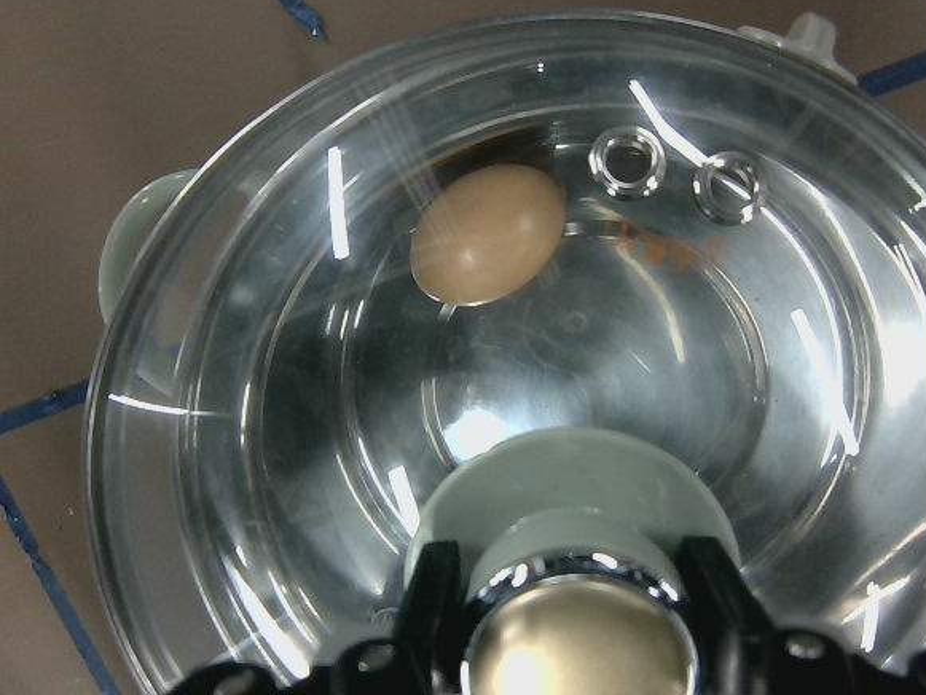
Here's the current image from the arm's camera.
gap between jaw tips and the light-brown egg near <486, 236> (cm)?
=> 12.5 centimetres
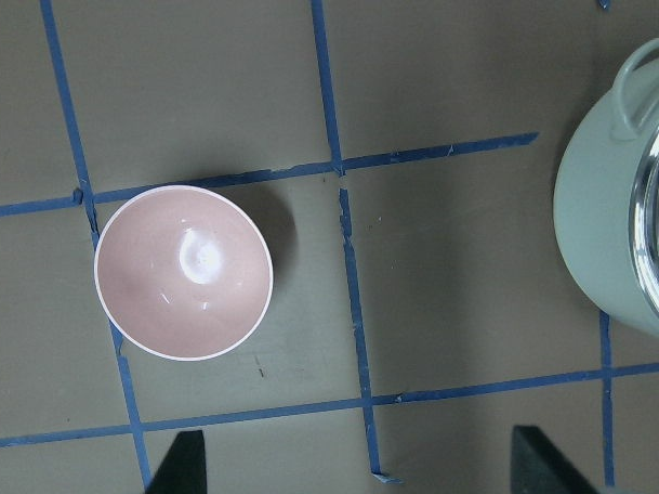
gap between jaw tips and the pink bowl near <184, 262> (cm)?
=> 34.8 centimetres
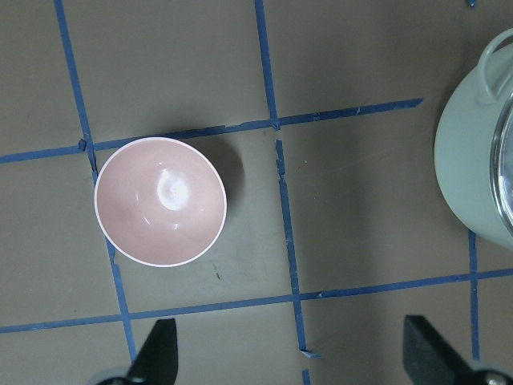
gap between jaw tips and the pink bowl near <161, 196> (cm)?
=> 34.8 centimetres
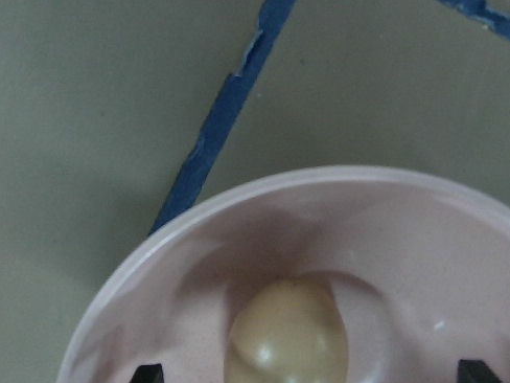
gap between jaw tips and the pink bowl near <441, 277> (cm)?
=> 5.6 centimetres
